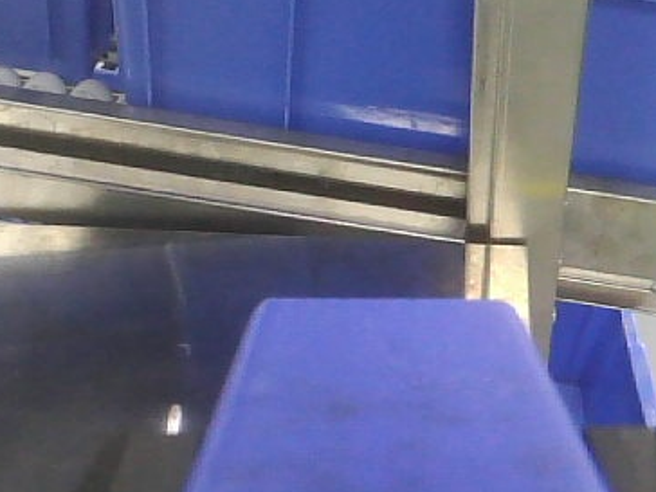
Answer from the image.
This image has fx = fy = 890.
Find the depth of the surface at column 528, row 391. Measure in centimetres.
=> 9.7
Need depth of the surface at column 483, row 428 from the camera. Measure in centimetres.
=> 9.1
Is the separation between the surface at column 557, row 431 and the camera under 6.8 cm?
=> No.
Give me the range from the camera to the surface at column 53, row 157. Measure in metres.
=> 0.639
